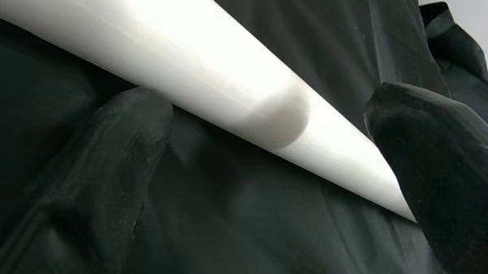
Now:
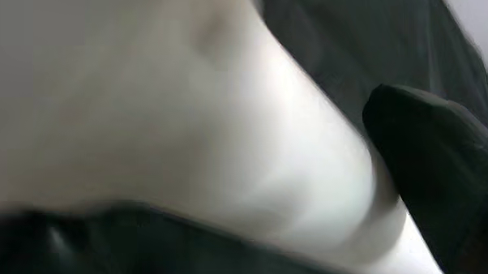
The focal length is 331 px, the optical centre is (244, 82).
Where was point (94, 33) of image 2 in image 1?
out of view
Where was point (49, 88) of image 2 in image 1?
out of view
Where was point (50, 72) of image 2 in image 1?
out of view
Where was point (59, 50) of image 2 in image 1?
out of view
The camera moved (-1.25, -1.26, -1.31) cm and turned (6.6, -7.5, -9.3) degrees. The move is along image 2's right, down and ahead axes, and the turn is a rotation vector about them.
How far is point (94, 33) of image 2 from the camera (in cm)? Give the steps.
Same point in image 1: out of view, so can't triangulate
Estimated depth ≈ 6.1 cm
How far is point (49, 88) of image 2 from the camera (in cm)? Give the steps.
Same point in image 1: out of view, so can't triangulate
Estimated depth ≈ 5.8 cm
